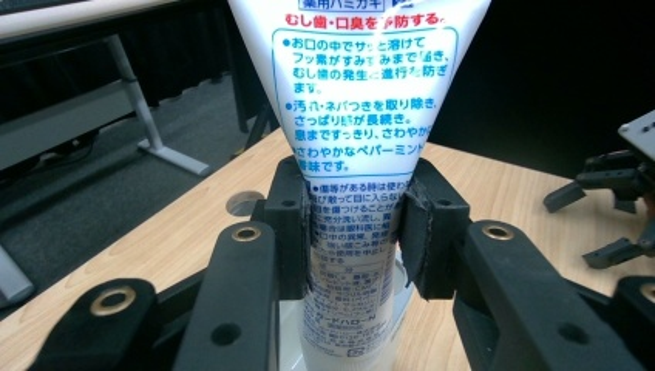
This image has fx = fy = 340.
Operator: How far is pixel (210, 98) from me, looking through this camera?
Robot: ~227.9 cm
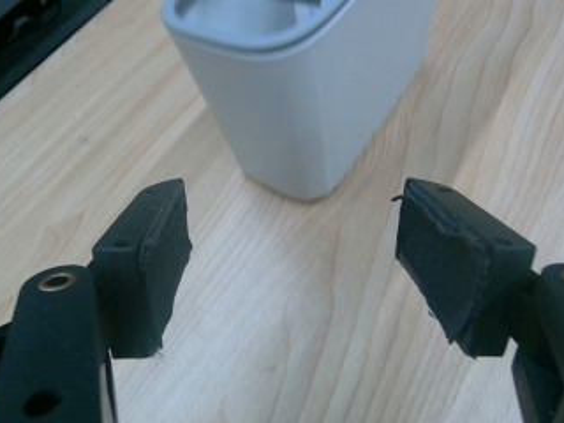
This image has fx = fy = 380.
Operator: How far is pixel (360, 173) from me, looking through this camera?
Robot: ~23.1 cm
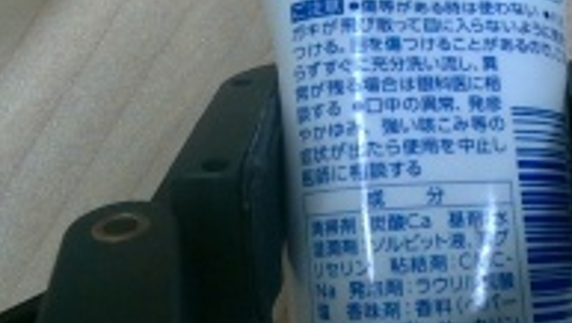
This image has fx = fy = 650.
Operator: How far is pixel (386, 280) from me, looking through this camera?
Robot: ~7.9 cm
